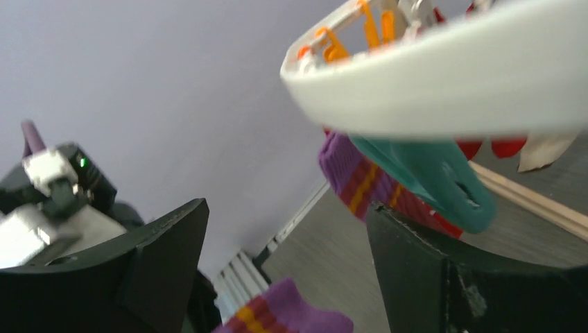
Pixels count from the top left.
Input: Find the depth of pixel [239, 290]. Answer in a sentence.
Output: It's 69.4 centimeters away.
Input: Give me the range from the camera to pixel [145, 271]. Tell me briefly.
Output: About 8.8 centimeters from the camera.
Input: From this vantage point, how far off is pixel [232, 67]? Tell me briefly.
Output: Close to 62.6 centimeters.
